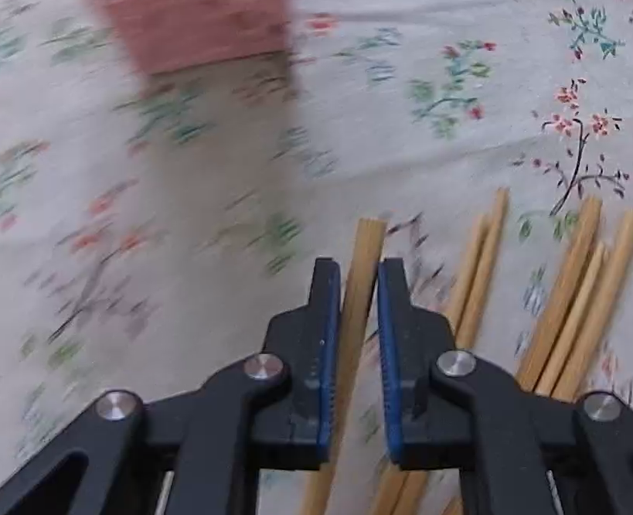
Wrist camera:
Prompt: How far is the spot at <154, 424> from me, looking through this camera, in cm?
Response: 7.4 centimeters

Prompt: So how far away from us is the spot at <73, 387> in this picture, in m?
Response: 0.160 meters

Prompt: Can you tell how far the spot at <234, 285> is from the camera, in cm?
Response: 16.7 centimeters

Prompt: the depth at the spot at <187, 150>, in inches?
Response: 6.8 inches

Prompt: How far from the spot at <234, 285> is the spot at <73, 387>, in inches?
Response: 3.0 inches

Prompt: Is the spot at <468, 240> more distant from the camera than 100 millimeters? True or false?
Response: True

